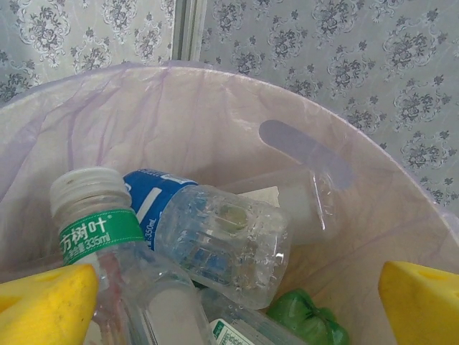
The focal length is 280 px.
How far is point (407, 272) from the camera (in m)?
0.079
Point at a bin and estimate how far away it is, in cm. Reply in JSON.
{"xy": [215, 122], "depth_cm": 23.1}
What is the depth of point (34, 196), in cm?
17.4
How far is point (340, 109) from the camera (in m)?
0.487
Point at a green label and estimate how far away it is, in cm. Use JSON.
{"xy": [107, 237], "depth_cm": 13.6}
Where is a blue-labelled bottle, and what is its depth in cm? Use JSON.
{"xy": [222, 237], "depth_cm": 16.1}
